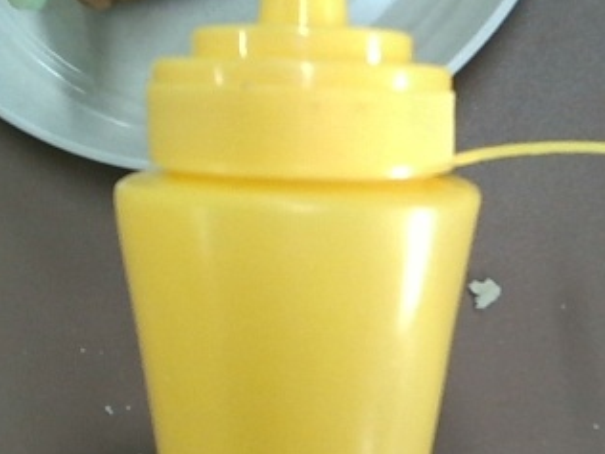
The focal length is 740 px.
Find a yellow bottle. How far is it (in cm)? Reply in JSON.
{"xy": [295, 238], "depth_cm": 7.2}
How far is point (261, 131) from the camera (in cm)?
7.2
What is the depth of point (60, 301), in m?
0.23
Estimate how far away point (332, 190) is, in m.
0.07
